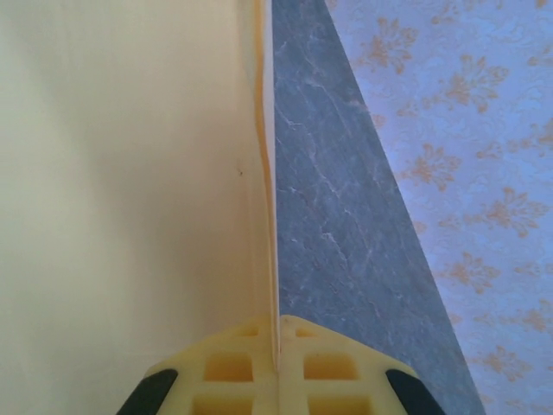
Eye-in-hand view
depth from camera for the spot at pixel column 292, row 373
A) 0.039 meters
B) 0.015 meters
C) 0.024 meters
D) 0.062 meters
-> D
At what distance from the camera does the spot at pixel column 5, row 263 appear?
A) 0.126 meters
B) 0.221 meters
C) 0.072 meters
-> A
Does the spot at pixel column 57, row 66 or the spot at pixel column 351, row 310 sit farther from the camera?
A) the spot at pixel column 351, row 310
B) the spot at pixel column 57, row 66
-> A
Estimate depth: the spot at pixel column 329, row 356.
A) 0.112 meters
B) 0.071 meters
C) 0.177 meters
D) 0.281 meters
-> B
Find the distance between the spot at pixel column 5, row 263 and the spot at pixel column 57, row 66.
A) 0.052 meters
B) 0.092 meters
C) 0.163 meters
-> B
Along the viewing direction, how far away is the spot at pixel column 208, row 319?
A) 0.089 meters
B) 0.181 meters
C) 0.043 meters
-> B
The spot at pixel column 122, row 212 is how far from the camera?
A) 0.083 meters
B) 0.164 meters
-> B
